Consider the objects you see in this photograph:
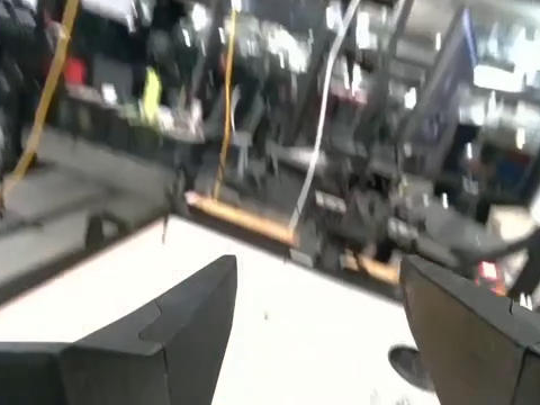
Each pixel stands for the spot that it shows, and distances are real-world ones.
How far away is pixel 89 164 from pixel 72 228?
4.240ft

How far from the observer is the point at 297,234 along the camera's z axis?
0.897 m

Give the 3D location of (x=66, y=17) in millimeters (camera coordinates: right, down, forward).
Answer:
(-1319, -1204, 2409)

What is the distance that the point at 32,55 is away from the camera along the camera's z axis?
226.1 centimetres

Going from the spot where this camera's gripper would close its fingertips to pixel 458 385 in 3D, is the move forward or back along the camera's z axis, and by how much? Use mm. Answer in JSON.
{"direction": "back", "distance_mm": 34}

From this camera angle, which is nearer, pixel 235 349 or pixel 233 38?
pixel 235 349

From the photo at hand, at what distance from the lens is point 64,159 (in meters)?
3.322

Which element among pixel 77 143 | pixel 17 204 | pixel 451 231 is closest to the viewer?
pixel 451 231

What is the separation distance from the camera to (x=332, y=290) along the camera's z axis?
704 millimetres

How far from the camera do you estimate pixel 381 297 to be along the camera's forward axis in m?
0.734

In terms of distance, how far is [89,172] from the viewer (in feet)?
10.426

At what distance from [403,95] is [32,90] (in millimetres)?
2408

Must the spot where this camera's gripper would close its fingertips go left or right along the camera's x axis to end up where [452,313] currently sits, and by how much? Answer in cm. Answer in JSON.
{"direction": "right", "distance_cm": 2.5}

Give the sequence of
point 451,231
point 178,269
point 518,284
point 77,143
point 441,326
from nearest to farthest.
point 441,326 → point 178,269 → point 518,284 → point 451,231 → point 77,143

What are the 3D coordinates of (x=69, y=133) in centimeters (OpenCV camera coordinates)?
(-207.8, -71.6, 383.6)

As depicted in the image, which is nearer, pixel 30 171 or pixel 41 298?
pixel 41 298

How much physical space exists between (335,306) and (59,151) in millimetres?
3558

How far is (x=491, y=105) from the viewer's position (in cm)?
284.2

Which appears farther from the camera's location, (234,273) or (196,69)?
(196,69)

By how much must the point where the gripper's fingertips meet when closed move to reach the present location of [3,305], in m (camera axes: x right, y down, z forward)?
(-0.325, 0.100, 0.322)

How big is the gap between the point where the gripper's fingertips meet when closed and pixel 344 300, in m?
0.609

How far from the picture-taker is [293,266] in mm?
752

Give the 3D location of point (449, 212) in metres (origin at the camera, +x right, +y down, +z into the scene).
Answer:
(0.670, 0.036, 1.329)

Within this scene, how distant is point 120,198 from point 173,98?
895 millimetres

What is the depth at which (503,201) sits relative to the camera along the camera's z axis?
3.013 m

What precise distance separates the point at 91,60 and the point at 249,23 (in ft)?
4.187

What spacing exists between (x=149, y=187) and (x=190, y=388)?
11.167ft
